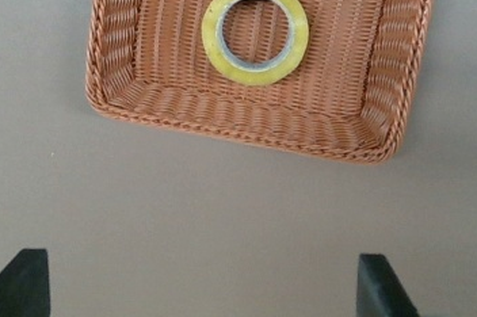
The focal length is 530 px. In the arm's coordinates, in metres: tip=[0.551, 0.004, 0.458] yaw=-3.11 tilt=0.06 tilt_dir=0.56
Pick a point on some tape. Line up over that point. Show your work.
Tape: pixel (247, 72)
Going straight down, the gripper lands at: (247, 92)
Offset right in the image ≈ 0.001 m
Offset up in the image ≈ 0.028 m
Image right, in the arm's axes = (cos(yaw), sin(yaw)) = (cos(-3.11), sin(-3.11)) = (-1.000, -0.032)
Image up, in the arm's axes = (-sin(yaw), cos(yaw)) = (0.032, -1.000)
Move = offset right × image right + offset up × image up = 0.001 × (-1.000, -0.032) + 0.028 × (0.032, -1.000) = (0.000, -0.028) m
New position = tip + move = (0.551, 0.004) + (0.000, -0.028) = (0.551, -0.024) m
Distance to move = √(0.000² + (-0.028)²) = 0.028 m
Already lined up (within 0.02 m)? 0.028 ≥ 0.02, so no
